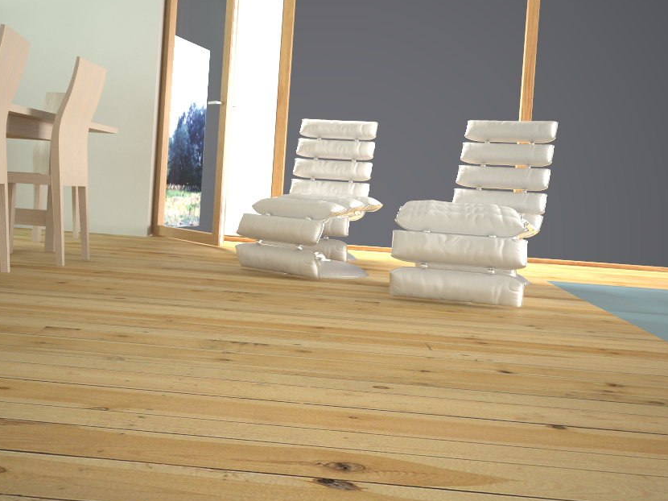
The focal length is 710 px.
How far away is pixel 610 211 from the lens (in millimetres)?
5479

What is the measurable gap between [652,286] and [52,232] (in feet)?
11.7

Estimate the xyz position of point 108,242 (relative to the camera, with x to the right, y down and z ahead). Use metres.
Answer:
(-1.52, -0.05, 4.81)

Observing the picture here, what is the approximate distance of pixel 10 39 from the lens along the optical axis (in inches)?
111

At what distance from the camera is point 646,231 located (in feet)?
18.0

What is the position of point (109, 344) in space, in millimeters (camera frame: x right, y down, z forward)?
(-607, 252, 1939)

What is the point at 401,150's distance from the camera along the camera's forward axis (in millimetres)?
5519

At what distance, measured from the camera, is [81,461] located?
115 cm

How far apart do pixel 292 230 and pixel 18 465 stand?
8.16 feet

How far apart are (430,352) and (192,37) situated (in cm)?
386

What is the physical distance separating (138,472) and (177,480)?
0.22ft

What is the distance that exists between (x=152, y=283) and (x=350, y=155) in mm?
2309

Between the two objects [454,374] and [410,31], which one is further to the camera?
[410,31]

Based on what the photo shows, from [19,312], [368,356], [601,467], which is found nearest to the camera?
[601,467]

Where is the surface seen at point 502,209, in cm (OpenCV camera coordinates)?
(78, -19, 329)

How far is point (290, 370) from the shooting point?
5.88 ft

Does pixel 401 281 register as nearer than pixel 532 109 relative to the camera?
Yes

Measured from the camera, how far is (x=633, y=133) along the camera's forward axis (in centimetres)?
542

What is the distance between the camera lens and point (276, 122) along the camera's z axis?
18.1ft

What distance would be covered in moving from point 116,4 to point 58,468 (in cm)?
497

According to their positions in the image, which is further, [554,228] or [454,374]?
[554,228]

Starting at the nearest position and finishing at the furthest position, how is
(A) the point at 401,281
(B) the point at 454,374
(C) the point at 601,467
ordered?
(C) the point at 601,467 → (B) the point at 454,374 → (A) the point at 401,281

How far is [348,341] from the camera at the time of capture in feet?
7.19
